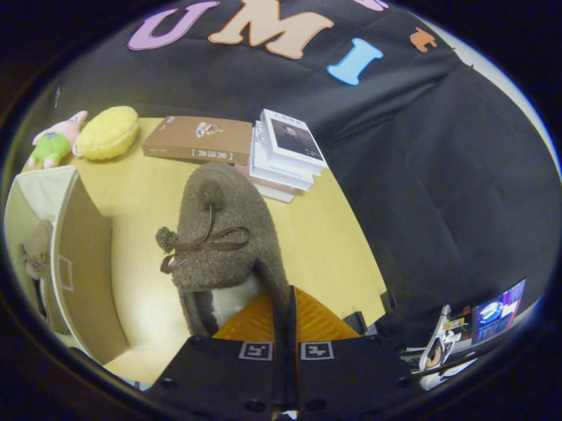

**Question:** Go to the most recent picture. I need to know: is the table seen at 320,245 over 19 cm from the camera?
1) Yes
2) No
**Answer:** 1

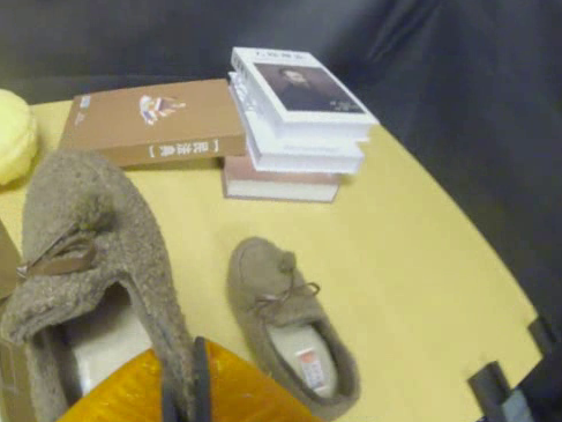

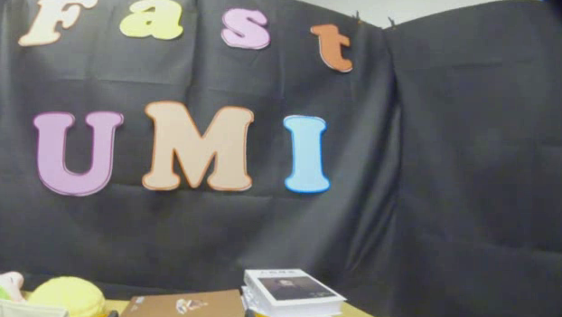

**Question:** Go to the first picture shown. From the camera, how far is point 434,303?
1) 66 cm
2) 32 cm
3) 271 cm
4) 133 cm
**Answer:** 1

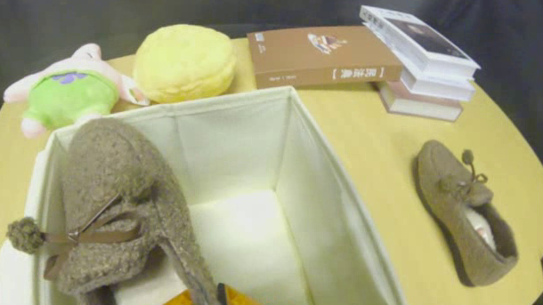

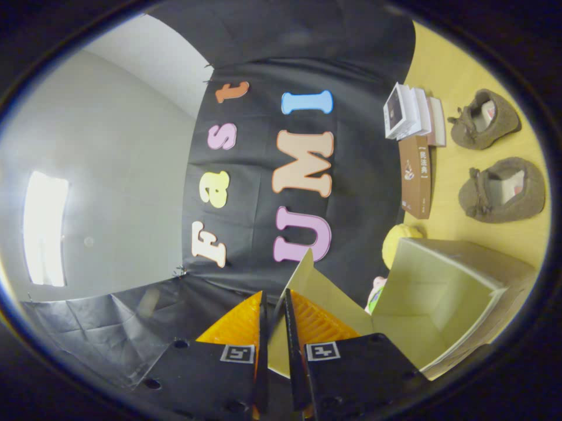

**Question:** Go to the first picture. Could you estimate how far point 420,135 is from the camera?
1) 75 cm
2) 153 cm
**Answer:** 1

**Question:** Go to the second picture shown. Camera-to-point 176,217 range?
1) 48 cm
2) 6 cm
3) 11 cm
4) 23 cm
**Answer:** 1

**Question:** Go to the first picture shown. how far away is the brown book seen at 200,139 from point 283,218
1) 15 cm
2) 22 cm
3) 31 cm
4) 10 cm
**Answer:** 3

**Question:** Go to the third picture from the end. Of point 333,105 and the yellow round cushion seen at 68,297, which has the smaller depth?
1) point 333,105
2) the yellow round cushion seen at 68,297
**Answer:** 2

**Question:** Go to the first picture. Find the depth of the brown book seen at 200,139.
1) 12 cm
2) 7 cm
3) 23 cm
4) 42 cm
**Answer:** 4

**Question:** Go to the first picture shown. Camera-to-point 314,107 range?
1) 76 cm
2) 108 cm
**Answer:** 1

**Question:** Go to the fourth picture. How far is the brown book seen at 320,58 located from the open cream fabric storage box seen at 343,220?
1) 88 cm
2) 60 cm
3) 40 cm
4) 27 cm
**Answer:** 3

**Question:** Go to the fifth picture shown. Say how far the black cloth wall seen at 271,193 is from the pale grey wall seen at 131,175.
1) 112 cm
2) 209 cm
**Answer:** 1

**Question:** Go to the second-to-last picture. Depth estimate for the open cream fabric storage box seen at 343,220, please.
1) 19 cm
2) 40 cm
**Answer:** 1

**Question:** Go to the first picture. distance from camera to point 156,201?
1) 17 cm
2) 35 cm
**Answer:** 2

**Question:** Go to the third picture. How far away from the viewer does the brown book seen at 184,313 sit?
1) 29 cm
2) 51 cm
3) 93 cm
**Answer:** 2

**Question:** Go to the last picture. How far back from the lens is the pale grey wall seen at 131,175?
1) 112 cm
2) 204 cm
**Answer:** 1

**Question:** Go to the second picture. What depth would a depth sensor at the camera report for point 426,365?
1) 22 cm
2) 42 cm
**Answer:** 2

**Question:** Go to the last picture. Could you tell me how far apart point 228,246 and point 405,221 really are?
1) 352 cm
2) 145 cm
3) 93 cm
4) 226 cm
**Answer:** 3

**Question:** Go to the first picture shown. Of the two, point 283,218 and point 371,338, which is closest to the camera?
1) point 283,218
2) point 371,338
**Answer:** 2

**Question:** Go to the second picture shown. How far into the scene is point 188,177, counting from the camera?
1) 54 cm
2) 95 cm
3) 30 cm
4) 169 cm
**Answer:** 1

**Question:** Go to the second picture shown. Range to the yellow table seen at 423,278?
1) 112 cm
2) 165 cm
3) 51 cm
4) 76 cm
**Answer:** 3

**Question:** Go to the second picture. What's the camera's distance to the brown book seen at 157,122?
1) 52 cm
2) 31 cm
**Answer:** 1

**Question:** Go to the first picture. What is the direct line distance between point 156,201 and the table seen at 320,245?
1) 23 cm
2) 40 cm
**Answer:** 2

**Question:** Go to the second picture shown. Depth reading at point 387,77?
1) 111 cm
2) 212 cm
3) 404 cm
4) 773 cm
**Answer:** 1

